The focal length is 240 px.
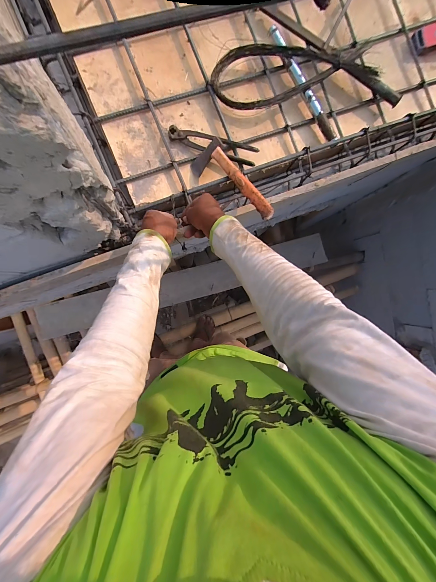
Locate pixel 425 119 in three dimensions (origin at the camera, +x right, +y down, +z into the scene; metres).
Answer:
(0.618, -0.510, 0.700)

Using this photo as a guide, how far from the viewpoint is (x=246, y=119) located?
630 mm

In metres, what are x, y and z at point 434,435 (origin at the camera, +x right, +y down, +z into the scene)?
(0.144, 0.096, 0.156)

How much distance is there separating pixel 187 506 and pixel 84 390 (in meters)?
0.160

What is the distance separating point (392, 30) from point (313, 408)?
1.048 metres

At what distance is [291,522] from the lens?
13.4 centimetres

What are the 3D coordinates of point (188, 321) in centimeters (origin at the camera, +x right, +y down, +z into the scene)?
(-17.0, 17.4, 134.1)

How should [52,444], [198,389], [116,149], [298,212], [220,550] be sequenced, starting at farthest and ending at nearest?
[298,212], [116,149], [198,389], [52,444], [220,550]

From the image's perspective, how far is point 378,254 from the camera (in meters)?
1.381

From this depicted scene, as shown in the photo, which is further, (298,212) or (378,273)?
(378,273)

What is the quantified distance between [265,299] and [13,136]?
0.988ft

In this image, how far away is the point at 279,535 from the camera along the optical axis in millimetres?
127

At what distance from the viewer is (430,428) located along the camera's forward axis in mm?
161

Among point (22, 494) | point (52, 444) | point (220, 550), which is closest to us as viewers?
point (220, 550)

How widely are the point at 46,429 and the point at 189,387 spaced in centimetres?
16.2

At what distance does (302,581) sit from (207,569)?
0.046m

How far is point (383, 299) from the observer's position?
4.599 feet

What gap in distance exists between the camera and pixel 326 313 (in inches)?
10.75

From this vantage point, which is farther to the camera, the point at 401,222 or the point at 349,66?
the point at 401,222

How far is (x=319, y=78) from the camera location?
60.2cm

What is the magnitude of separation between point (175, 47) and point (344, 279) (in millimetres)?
1430

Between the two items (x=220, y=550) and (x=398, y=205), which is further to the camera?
(x=398, y=205)

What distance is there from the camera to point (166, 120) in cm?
60.6
